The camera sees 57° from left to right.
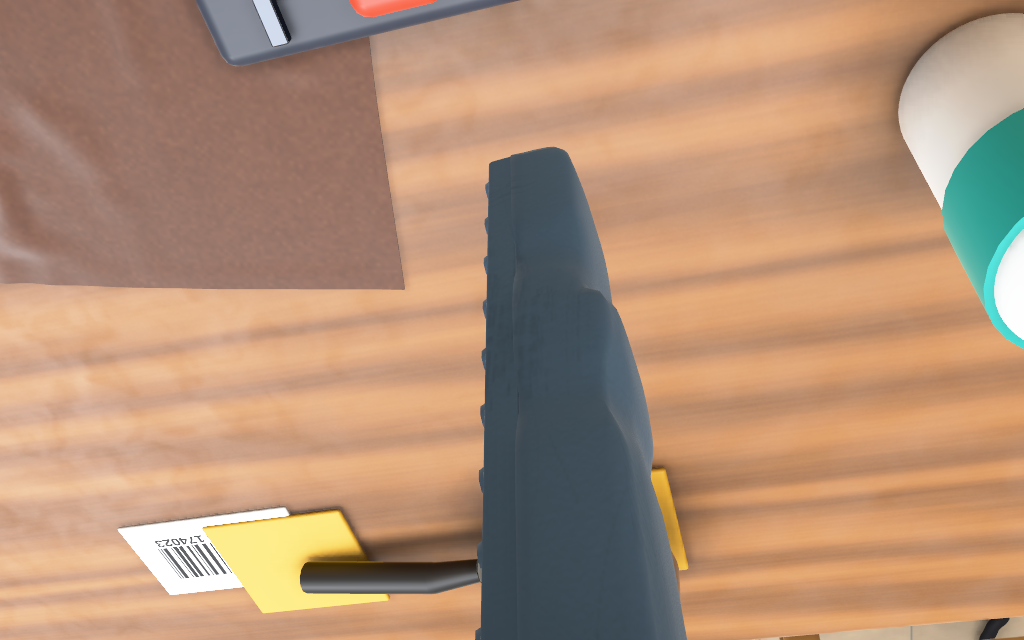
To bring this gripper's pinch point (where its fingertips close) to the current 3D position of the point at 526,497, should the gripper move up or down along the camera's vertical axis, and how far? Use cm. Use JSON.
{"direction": "down", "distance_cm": 2.9}

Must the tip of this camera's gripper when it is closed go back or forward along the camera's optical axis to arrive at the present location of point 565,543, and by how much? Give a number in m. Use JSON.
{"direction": "back", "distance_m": 0.060}

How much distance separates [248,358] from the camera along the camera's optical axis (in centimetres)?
55.7

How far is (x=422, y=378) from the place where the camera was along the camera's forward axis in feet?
1.831

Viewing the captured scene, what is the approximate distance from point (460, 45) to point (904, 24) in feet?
0.636

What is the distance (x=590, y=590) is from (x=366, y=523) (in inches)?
23.51

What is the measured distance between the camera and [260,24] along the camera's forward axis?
39.9 cm

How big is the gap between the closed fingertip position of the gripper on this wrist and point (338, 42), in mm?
299

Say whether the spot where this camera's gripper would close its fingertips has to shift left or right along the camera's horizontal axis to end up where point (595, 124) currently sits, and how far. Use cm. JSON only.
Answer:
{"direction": "right", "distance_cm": 4.0}

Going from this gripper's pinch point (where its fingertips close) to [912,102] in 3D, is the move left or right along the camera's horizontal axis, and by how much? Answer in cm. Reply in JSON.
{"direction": "right", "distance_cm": 17.4}

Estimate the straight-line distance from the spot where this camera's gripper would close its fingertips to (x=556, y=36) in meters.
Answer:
0.306

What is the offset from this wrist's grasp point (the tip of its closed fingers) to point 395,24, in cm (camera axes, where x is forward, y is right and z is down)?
(26.0, -4.8, -11.1)

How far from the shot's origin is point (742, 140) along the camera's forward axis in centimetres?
44.7

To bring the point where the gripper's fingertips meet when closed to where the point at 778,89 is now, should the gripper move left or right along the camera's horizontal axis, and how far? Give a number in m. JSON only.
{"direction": "right", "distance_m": 0.122}

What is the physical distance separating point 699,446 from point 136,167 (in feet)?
1.173

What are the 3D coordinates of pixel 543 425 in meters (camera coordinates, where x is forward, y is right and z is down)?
(0.087, 0.003, 0.010)

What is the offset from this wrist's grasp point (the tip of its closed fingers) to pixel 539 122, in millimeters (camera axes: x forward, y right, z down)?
(311, 14, -80)

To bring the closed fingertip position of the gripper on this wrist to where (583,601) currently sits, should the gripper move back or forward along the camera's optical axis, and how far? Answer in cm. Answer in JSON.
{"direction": "back", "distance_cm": 6.4}

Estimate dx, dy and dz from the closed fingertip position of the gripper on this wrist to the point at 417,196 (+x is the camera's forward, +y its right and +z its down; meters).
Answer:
(0.342, -0.047, -0.049)

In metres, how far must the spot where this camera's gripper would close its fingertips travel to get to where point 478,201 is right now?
0.345
